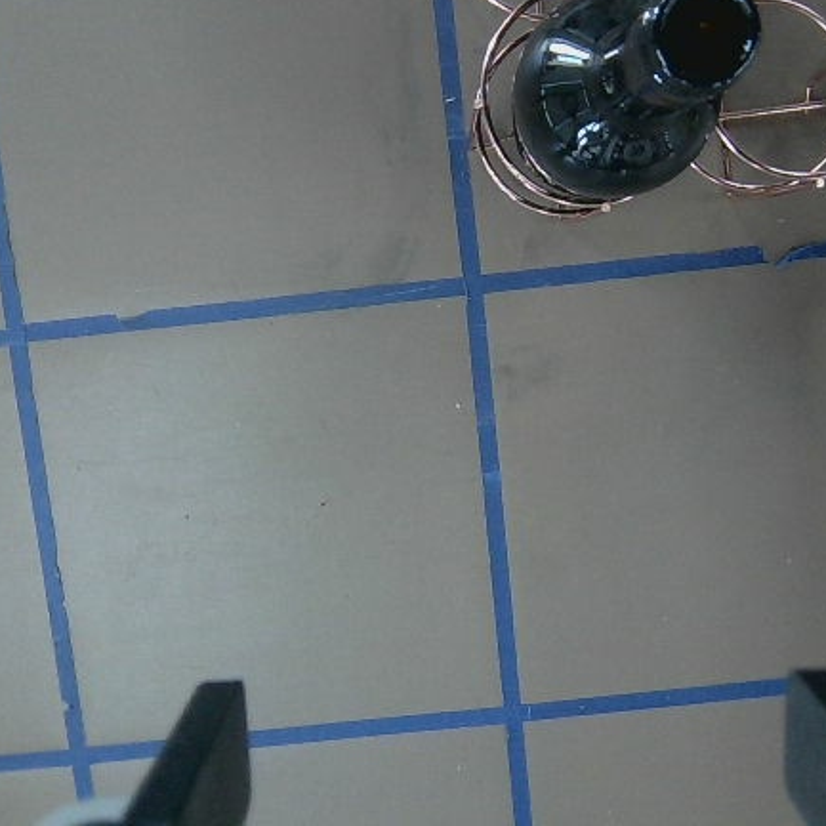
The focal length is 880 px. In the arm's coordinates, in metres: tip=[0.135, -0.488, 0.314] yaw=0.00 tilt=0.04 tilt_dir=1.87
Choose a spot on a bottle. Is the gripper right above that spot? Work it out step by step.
Bottle: at (624, 128)
Going straight down, the gripper lands at: (477, 446)
Gap right in the picture ≈ 0.047 m
Gap up in the picture ≈ 0.131 m
Picture right, in the arm's axes = (cos(yaw), sin(yaw)) = (cos(0.00), sin(0.00)) = (1.000, 0.000)
Picture up, in the arm's axes = (-sin(yaw), cos(yaw)) = (0.000, 1.000)
Move = gap right × picture right + gap up × picture up = 0.047 × (1.000, 0.000) + 0.131 × (0.000, 1.000) = (0.047, 0.131) m
New position = tip + move = (0.135, -0.488) + (0.047, 0.131) = (0.182, -0.357) m
Length of the move = √(0.047² + 0.131²) = 0.139 m
Lined up (within 0.02 m)? 0.139 ≥ 0.02, so no
